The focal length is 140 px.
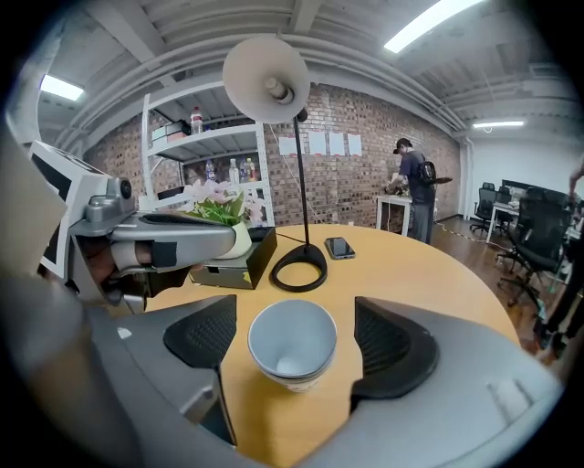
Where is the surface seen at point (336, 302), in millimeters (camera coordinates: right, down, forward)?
(82, 142, 244)

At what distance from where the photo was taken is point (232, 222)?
319 mm

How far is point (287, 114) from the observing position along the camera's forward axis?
0.218 m

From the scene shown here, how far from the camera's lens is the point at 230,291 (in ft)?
0.957

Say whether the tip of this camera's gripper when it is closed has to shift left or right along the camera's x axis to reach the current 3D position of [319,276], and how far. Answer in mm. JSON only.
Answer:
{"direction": "right", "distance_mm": 70}

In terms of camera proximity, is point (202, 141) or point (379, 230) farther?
point (202, 141)

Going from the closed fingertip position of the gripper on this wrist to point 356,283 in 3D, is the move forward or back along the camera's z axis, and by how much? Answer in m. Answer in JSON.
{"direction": "forward", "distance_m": 0.176}

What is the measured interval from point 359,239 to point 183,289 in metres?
0.612

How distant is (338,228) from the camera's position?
0.655m

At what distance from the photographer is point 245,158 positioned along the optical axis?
54.06 inches

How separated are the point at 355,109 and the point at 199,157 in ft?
6.822

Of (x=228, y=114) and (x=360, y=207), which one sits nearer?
(x=228, y=114)

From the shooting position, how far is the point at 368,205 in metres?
1.863

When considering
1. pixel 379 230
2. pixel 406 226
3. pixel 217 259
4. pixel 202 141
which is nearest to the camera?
pixel 217 259

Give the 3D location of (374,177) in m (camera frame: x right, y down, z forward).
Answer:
(1.174, -0.754, 1.767)

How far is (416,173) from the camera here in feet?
3.665

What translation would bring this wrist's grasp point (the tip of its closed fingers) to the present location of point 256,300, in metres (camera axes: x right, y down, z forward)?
(-0.071, 0.096, 0.157)

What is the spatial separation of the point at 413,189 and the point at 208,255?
74.10 inches

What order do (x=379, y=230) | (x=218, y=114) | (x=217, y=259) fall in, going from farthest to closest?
(x=218, y=114), (x=379, y=230), (x=217, y=259)

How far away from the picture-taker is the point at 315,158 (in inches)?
60.70

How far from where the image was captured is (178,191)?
845mm

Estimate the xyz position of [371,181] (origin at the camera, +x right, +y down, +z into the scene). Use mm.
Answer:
(1125, -695, 1773)

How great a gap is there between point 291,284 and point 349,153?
1.873 meters

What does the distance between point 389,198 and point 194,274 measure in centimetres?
215.3

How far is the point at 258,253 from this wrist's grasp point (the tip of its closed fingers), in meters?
0.244

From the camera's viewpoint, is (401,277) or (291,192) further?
(291,192)

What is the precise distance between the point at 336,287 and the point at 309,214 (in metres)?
1.481
